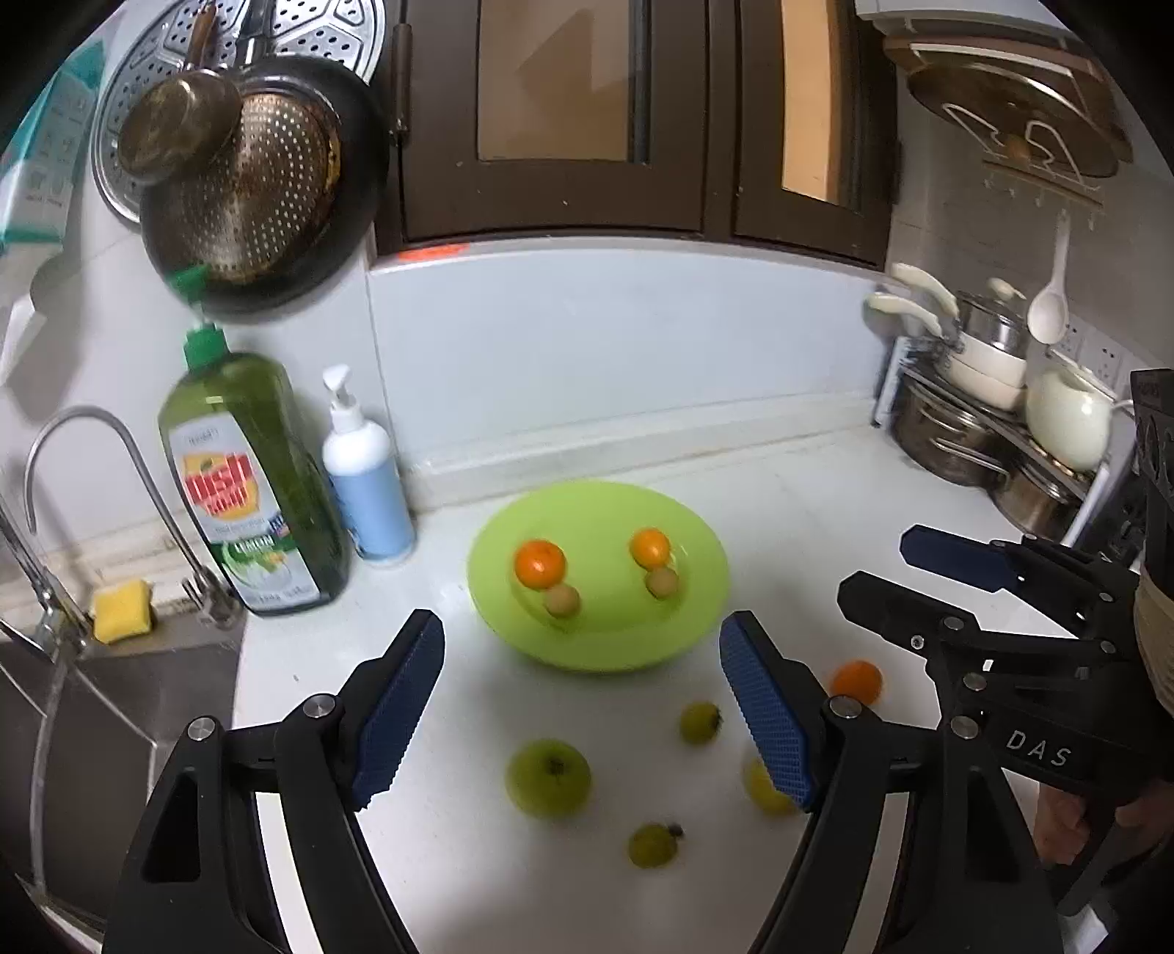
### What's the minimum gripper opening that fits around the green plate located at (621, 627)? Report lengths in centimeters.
It measures about 21.8 centimeters.

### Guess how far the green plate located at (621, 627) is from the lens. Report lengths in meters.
It's 0.340 meters away.

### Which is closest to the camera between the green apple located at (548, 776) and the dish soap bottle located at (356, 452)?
I'd say the green apple.

